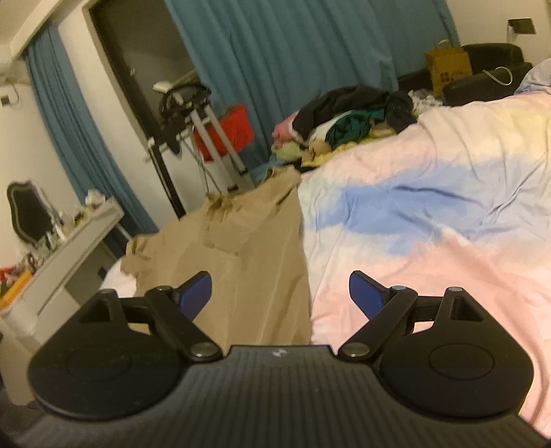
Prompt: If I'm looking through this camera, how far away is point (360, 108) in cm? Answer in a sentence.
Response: The camera is separated from point (360, 108) by 105.0 centimeters.

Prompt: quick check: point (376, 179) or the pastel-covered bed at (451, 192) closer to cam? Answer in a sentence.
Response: From the camera's viewpoint, the closer of point (376, 179) and the pastel-covered bed at (451, 192) is the pastel-covered bed at (451, 192).

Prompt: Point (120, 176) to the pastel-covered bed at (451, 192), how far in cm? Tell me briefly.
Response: Straight-line distance, point (120, 176) to the pastel-covered bed at (451, 192): 217.8 centimeters.

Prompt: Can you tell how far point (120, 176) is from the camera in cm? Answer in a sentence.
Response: The estimated depth of point (120, 176) from the camera is 183.5 centimeters.

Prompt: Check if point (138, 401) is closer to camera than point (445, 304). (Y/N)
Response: Y

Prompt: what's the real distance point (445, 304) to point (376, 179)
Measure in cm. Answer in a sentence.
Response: Taking depth into account, point (445, 304) and point (376, 179) are 42.8 centimeters apart.

